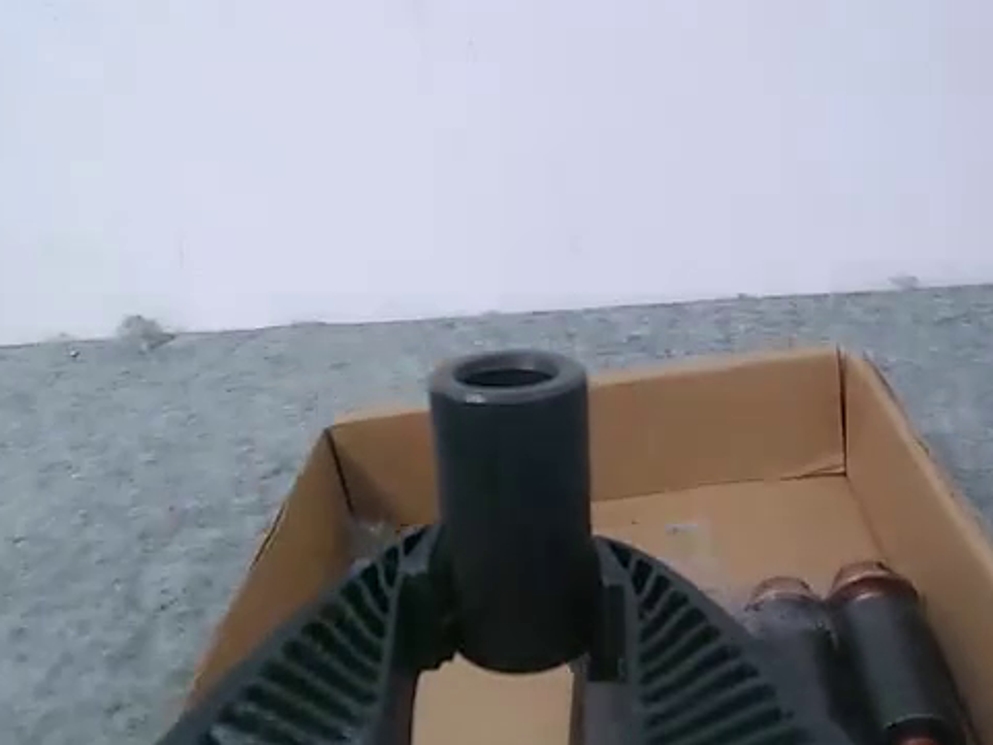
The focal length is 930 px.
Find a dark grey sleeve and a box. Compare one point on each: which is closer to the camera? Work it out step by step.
Dark grey sleeve: pixel (506, 496), depth ≈ 10.4 cm
Box: pixel (731, 419), depth ≈ 27.5 cm
Comparison: 10.4 < 27.5
Closer to the camera: dark grey sleeve
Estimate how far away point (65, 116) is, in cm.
45.2
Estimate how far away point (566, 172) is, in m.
0.408
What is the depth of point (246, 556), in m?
0.296
